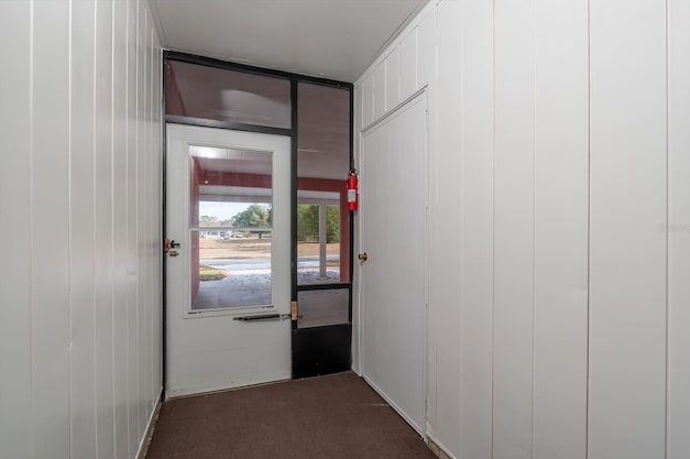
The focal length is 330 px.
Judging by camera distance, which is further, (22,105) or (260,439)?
(260,439)

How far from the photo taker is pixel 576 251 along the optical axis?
3.80 feet

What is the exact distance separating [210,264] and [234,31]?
172 cm

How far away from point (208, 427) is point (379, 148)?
2.28m

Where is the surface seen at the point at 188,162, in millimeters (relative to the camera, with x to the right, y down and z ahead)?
(-1223, -526, 2566)

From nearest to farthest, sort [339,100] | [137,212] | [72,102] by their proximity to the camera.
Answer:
[72,102]
[137,212]
[339,100]

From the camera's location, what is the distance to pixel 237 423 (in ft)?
7.11

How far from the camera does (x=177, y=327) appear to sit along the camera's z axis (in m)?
2.52

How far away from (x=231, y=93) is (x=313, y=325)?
212cm

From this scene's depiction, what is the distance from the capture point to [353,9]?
2.01 meters

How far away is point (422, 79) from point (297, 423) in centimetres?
234

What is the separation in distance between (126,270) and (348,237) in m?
1.87

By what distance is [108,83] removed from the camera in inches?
48.0

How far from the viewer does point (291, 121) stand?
283 centimetres

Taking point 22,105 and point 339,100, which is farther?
point 339,100

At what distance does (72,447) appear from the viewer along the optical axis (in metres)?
0.93

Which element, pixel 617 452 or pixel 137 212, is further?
pixel 137 212

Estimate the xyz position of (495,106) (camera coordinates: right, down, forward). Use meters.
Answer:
(0.69, -0.56, 1.49)

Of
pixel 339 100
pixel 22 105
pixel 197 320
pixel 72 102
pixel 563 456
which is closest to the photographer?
pixel 22 105

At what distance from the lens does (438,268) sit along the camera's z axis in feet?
6.21

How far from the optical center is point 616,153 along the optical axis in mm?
1044

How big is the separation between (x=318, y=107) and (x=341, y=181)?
72cm

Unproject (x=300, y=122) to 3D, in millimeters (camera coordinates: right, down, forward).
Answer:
(-390, -947, 2900)
